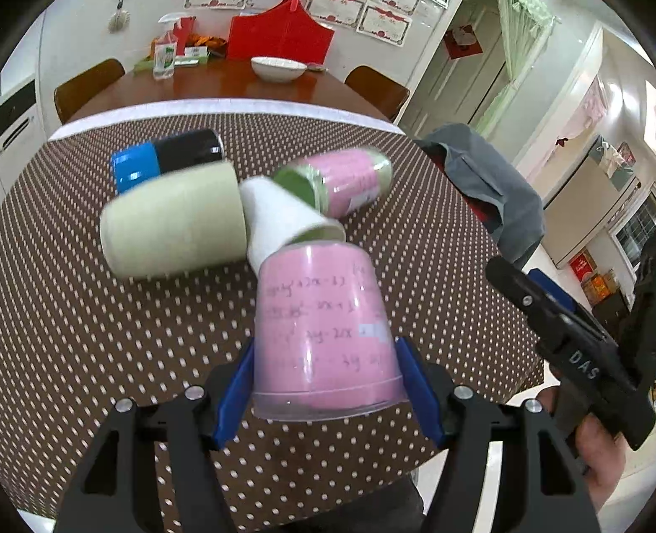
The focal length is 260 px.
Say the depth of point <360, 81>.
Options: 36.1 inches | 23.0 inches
36.1 inches
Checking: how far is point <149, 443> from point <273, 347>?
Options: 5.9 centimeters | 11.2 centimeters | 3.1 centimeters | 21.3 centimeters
5.9 centimeters
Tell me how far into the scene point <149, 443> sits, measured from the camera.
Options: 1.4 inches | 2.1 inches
2.1 inches
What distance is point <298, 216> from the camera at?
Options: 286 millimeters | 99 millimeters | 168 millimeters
168 millimeters
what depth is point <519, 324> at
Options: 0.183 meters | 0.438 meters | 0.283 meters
0.283 meters
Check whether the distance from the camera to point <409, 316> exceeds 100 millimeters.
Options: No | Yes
Yes
